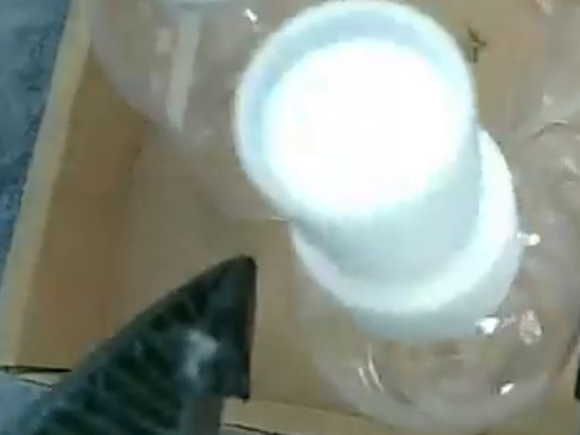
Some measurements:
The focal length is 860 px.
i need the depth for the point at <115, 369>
10.2 centimetres.
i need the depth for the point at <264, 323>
20.0 centimetres.
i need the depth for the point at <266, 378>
19.7 centimetres.
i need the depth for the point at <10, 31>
22.0 centimetres.
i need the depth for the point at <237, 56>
11.5 centimetres.
